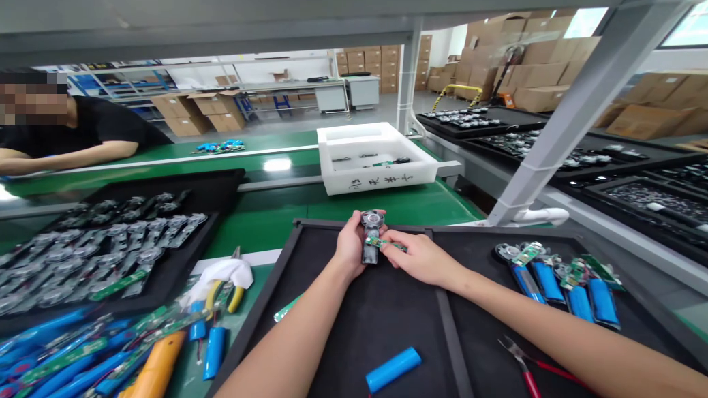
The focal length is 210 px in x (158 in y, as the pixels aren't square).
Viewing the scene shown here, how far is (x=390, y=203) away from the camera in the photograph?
0.609 m

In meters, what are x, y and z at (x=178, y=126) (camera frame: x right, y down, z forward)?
(-2.906, -1.614, 3.497)

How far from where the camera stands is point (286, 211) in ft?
1.968

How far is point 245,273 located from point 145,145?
4.491ft

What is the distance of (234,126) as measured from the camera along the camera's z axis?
11.622 ft

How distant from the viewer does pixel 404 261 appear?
1.021ft

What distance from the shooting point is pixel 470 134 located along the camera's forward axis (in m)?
0.881

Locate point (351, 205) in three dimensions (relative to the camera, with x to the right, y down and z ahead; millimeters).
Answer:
(-6, 23, 617)

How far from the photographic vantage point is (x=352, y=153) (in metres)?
0.773

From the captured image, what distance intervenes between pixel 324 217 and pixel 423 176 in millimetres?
318

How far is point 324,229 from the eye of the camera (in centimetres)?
46.2

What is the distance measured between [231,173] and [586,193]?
101.3cm

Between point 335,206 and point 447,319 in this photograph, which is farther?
point 335,206

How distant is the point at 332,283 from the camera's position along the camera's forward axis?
31.8 centimetres

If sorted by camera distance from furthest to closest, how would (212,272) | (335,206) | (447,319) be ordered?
(335,206) > (212,272) > (447,319)

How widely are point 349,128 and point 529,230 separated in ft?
2.689

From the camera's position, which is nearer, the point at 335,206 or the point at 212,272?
the point at 212,272

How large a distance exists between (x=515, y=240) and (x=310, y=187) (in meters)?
0.572

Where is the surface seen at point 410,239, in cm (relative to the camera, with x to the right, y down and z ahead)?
(8.7, 8.1, 32.9)

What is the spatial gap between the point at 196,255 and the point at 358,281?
0.349 m

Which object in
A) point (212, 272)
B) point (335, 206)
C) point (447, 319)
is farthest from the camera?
point (335, 206)

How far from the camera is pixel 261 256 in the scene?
0.462m
